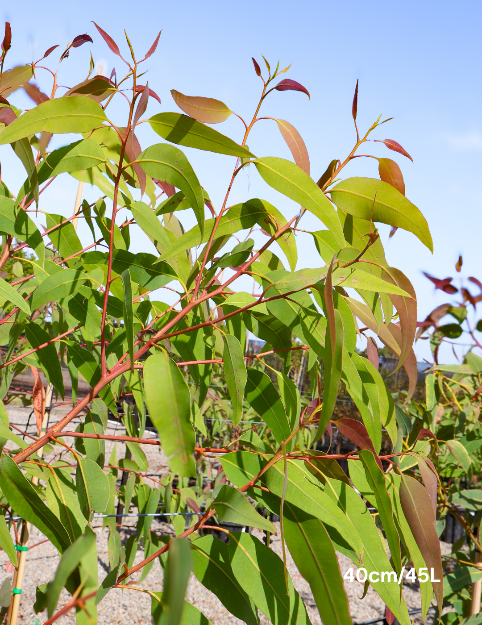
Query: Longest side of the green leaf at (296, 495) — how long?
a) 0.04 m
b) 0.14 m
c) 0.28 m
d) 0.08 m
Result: b
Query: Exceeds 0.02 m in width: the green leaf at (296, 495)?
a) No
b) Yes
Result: b
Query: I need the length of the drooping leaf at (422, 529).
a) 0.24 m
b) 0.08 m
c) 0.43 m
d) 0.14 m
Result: d
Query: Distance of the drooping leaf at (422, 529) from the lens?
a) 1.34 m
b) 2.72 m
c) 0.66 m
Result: c
